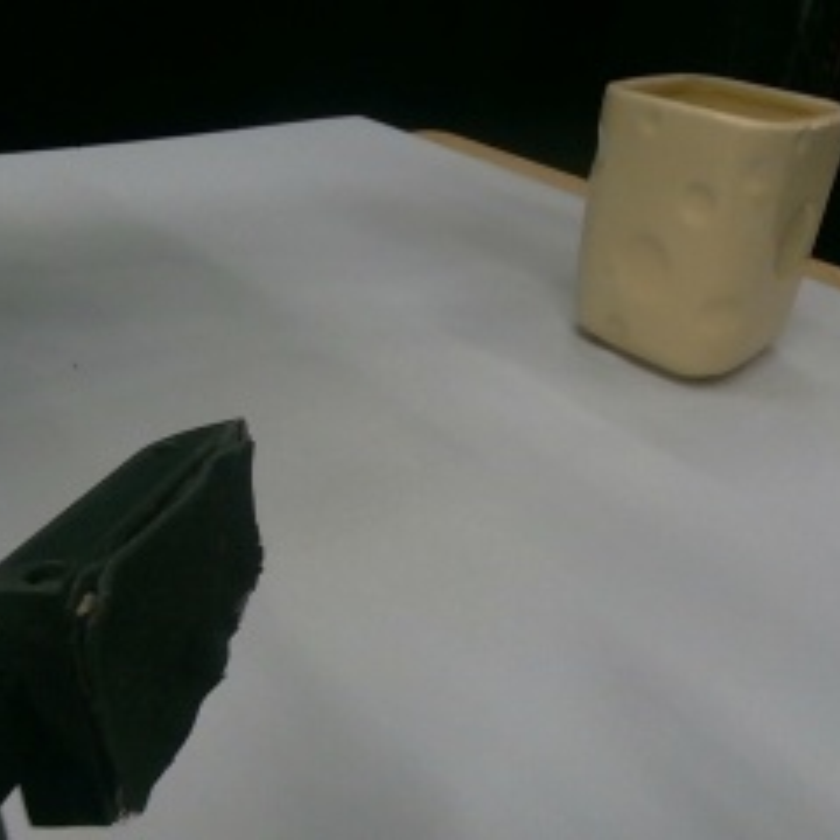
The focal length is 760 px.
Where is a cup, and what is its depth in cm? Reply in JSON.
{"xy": [712, 218], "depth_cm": 29.1}
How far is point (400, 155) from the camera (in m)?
0.598
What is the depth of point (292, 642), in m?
0.198
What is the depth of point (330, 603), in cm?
21.1
